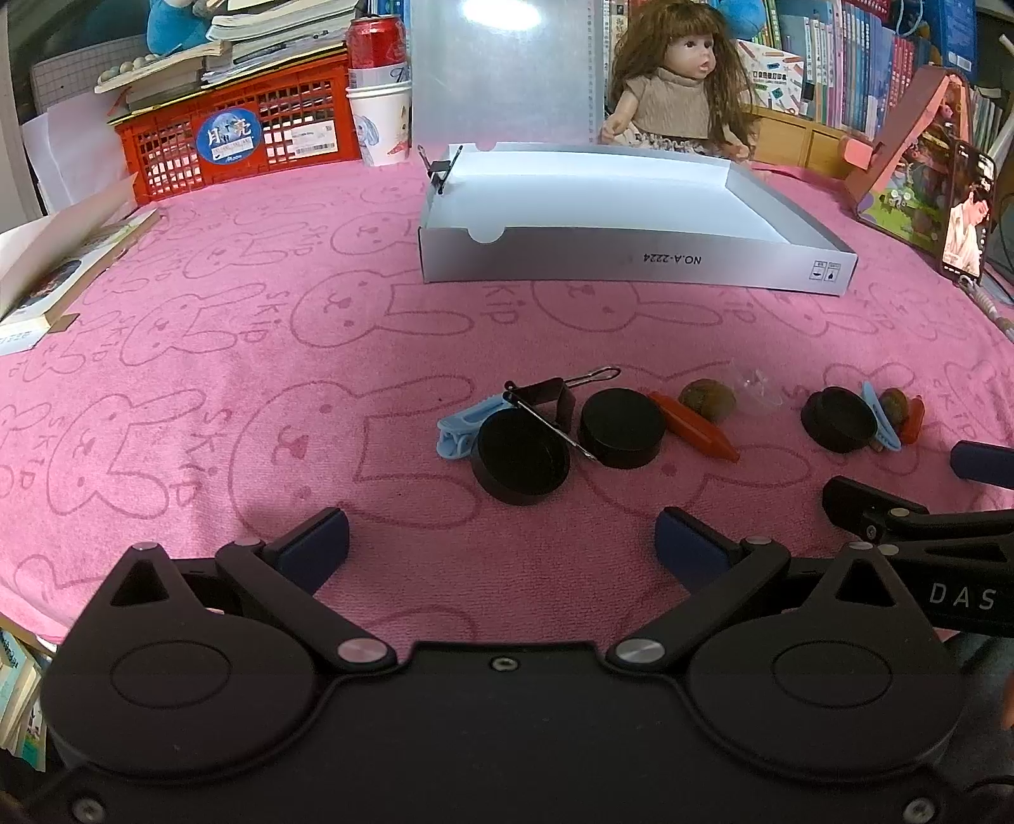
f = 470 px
The grey box is at a depth of 0.350 m.
Measured across, the black round cap seen at (621, 430) comes to 0.033 m.
The orange crayon-like stick seen at (684, 421) is at a depth of 0.178 m.
The distance separating the grey box seen at (519, 210) and the orange crayon-like stick seen at (684, 421) is roughly 0.241 m.
In this image, the depth of the red crate is roughly 0.460 m.
